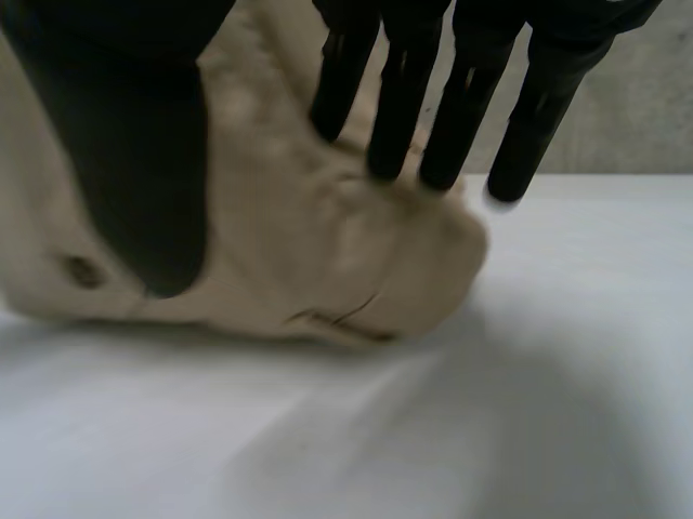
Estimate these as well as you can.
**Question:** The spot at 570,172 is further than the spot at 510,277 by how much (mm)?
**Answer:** 318 mm

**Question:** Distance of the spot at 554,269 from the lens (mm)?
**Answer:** 263 mm

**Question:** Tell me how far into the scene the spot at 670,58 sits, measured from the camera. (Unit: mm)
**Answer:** 480 mm

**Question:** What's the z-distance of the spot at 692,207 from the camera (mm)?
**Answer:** 359 mm

